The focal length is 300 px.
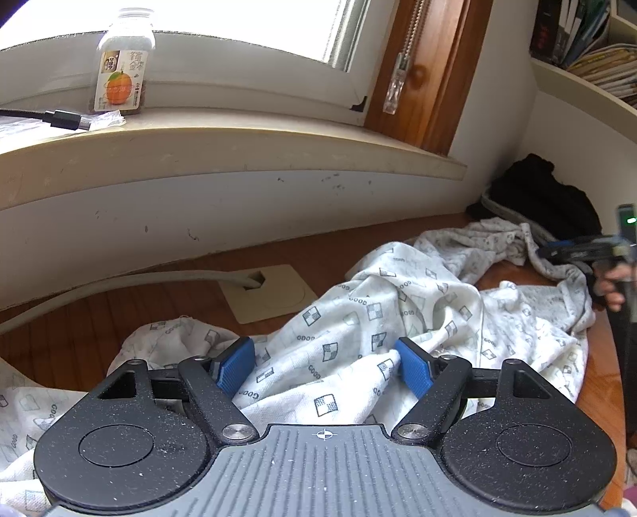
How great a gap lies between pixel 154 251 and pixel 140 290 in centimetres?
3.5

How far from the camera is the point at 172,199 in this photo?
19.4cm

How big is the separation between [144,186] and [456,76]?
1.317ft

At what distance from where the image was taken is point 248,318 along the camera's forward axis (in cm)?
19.8

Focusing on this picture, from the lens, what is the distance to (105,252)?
171 millimetres

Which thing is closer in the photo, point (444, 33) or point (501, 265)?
point (444, 33)

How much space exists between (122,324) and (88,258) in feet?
0.18

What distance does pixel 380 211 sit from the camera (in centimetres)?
39.4

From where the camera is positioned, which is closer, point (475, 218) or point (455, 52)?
point (455, 52)

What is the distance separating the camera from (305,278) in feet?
0.84

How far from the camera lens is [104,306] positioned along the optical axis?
0.16 metres

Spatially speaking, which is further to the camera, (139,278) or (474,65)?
(474,65)

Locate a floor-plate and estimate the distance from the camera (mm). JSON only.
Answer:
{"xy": [270, 292], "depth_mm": 227}

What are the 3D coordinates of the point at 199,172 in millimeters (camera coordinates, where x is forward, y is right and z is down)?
(156, -72, -55)

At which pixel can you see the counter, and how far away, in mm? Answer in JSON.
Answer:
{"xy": [80, 330], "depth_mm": 140}

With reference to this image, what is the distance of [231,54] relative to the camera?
236 millimetres

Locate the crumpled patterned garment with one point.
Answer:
(398,318)

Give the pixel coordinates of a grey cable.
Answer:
[119,280]

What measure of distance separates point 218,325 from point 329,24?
1.328 feet

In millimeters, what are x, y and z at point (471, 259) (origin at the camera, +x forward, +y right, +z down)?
(327, 176, -10)

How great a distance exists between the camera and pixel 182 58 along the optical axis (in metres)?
0.21
